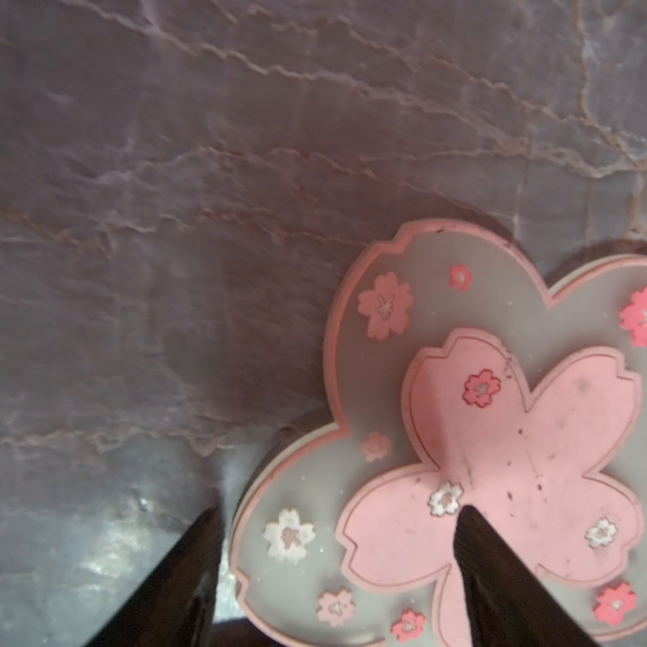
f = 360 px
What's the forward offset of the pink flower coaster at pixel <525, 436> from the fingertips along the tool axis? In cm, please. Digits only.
2.0

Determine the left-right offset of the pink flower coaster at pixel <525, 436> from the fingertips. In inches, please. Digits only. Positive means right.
2.2

